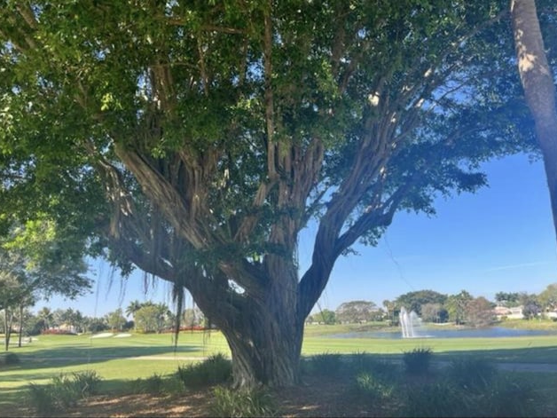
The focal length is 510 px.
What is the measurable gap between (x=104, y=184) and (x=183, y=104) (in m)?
4.04

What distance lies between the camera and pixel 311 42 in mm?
7824

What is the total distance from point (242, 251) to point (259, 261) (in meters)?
1.21

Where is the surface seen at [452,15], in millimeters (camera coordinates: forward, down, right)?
(7512, -2849, 2569)

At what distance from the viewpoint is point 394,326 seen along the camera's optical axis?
33.5 m

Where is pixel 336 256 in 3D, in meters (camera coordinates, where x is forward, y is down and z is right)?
(11.71, 1.08, 1.33)

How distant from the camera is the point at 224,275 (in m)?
10.4

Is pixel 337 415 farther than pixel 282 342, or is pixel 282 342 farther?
pixel 282 342

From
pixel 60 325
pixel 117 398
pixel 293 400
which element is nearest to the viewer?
pixel 293 400

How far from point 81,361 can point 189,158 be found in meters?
21.9

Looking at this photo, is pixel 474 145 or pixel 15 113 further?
pixel 474 145

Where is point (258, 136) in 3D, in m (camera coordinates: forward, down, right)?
(9.13, -1.30, -0.36)

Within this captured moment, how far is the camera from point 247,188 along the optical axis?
10.8m

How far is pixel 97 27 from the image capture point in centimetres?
617

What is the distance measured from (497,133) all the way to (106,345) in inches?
1511

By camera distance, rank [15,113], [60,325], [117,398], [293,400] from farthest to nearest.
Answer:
[60,325]
[117,398]
[293,400]
[15,113]

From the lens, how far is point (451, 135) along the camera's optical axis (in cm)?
1236

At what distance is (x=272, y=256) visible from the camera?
32.4ft

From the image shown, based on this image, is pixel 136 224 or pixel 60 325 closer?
pixel 136 224

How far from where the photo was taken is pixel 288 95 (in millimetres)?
7582

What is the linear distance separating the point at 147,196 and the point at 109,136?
1815 mm

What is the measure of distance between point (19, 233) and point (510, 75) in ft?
56.4

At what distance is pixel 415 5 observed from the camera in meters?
7.69
